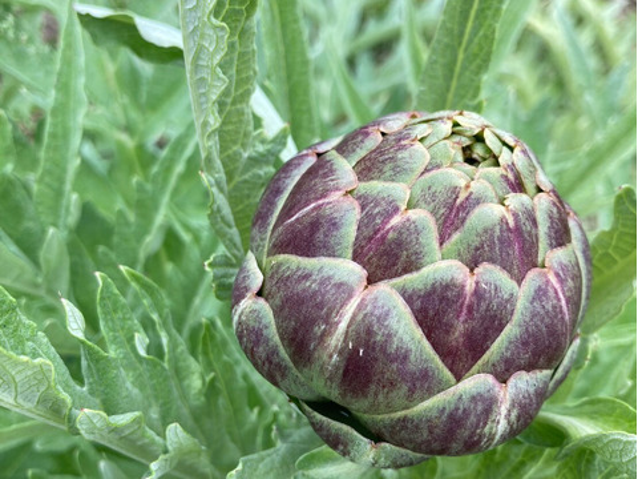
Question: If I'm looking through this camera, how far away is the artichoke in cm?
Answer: 38.8 cm.

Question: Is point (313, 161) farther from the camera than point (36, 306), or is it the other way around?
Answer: Point (36, 306).

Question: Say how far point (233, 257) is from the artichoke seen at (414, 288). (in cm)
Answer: 8.7 cm.

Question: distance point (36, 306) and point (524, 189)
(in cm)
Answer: 19.8 cm.

